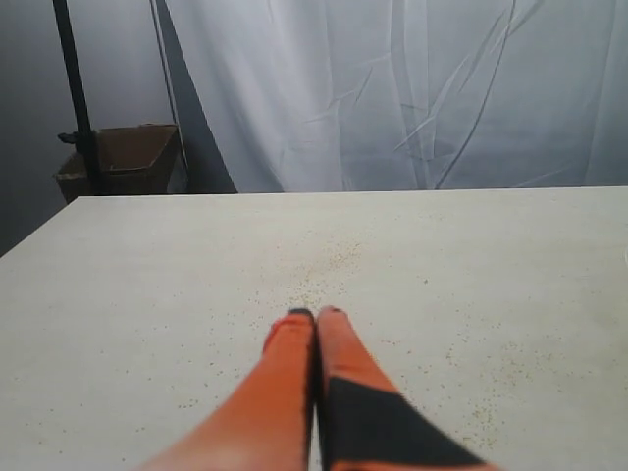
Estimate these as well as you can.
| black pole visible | true |
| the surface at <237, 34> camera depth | 28.6in |
